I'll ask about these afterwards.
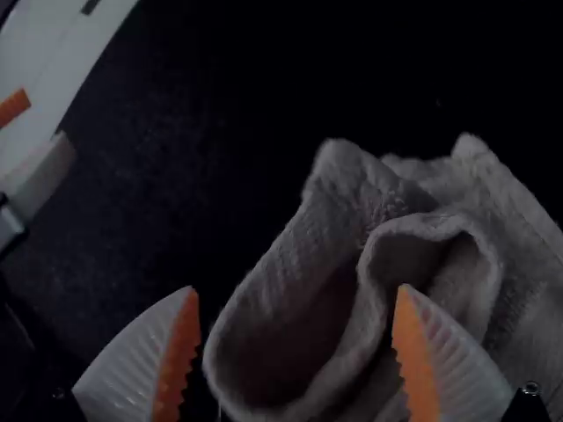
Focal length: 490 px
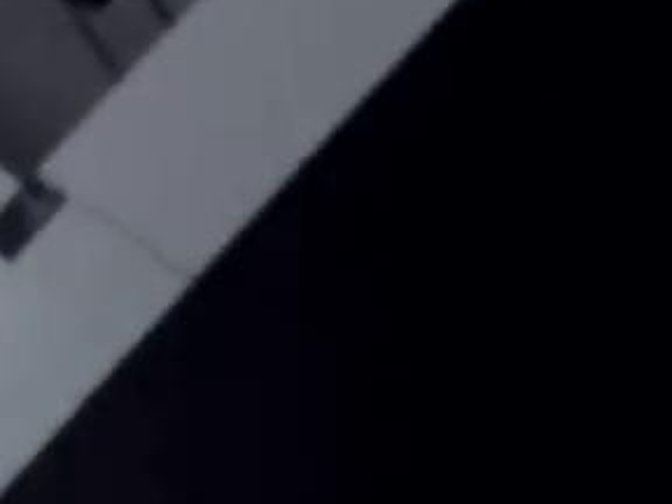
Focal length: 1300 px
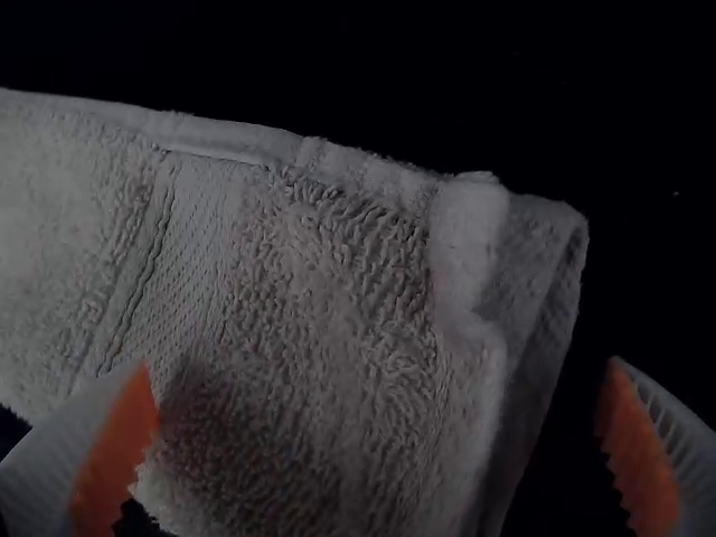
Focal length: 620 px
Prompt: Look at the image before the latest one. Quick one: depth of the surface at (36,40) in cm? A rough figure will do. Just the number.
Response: 212

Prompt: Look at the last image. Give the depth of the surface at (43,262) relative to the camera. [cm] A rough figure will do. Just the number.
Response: 16

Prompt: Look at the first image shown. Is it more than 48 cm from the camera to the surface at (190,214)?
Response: No

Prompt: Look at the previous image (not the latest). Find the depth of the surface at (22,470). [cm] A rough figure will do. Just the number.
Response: 55

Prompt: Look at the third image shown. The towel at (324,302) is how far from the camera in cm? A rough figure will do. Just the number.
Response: 13

